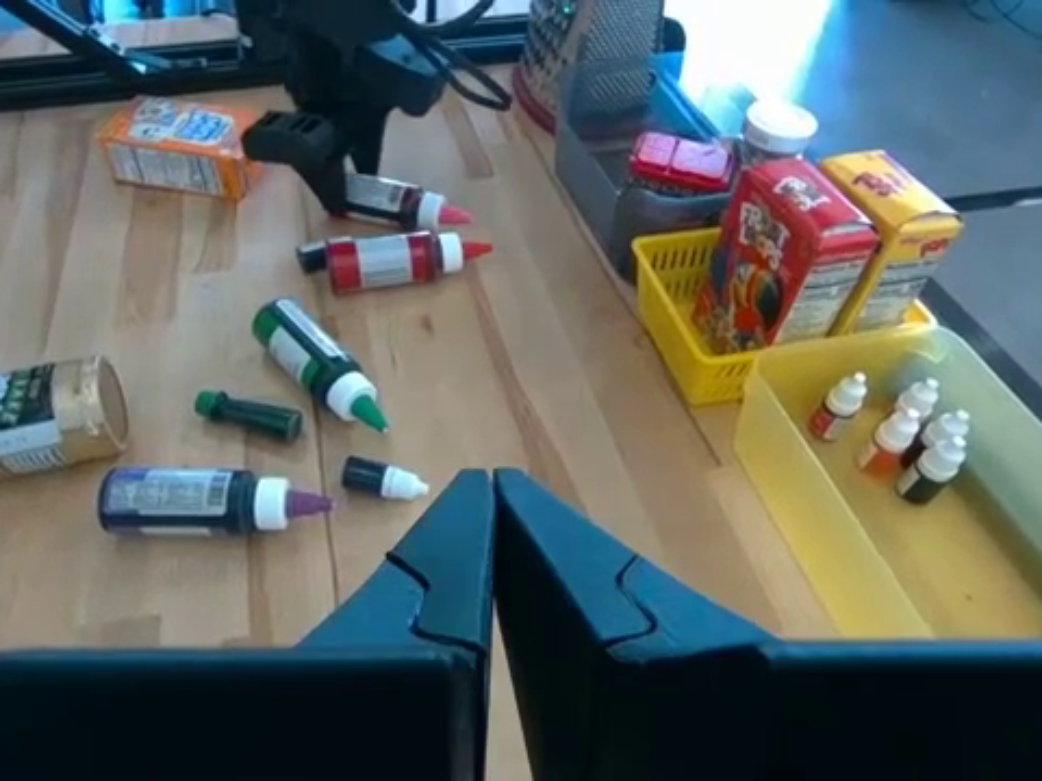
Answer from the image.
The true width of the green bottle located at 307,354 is 3.1 cm.
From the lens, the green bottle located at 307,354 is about 42.8 cm away.
